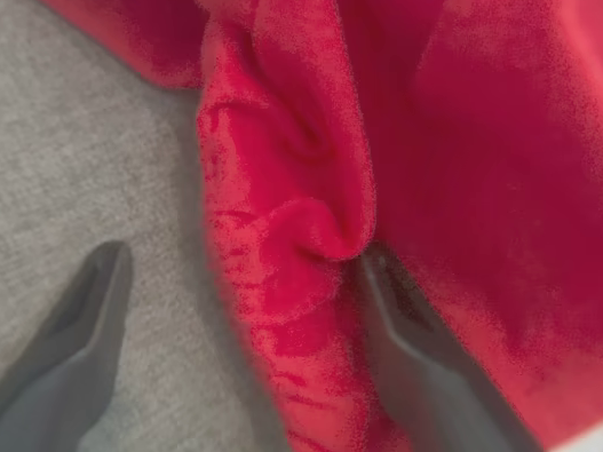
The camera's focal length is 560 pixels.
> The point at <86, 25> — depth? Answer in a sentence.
In this image, the depth of the point at <86, 25> is roughly 104 millimetres.
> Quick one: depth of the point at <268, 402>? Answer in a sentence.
The picture puts the point at <268, 402> at a depth of 106 millimetres.
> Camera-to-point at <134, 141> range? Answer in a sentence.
The camera is separated from the point at <134, 141> by 105 millimetres.
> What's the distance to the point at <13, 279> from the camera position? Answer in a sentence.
Relative to the camera, the point at <13, 279> sits at a depth of 86 millimetres.
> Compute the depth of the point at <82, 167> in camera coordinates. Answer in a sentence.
Looking through the camera, the point at <82, 167> is about 98 millimetres away.
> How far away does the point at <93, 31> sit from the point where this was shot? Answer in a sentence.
The camera sees the point at <93, 31> at a depth of 104 millimetres.
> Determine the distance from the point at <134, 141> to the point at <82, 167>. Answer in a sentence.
A straight line from the point at <134, 141> to the point at <82, 167> would be 12 millimetres long.
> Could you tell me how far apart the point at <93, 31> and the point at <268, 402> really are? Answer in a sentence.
The vector from the point at <93, 31> to the point at <268, 402> has a length of 79 millimetres.
